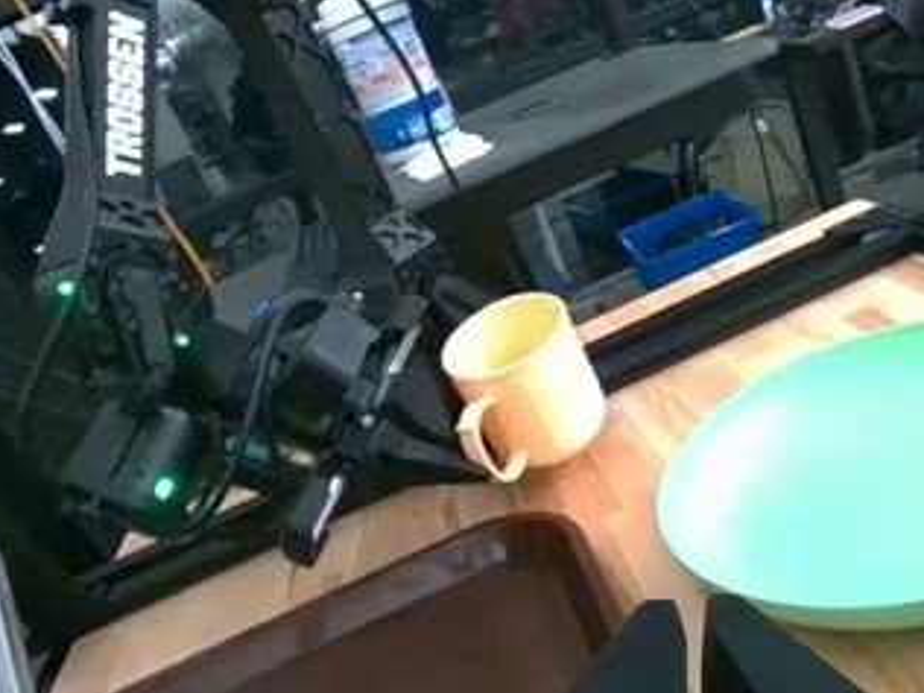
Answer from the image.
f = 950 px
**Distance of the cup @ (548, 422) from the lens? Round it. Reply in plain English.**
Depth: 61 cm.

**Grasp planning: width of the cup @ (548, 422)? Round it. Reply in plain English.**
Probably around 8 cm.

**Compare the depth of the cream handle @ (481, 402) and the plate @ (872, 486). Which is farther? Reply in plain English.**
The cream handle, I'd say.

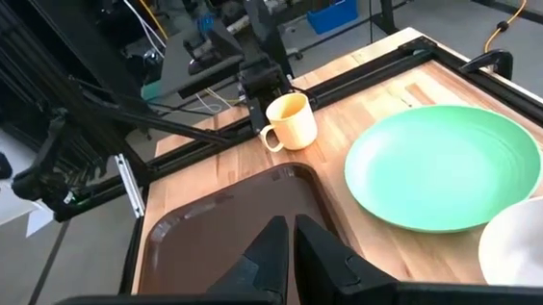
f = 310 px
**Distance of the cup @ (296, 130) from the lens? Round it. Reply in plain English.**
Depth: 61 cm.

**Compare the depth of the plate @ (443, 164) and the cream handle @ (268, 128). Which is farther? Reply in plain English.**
The cream handle, I'd say.

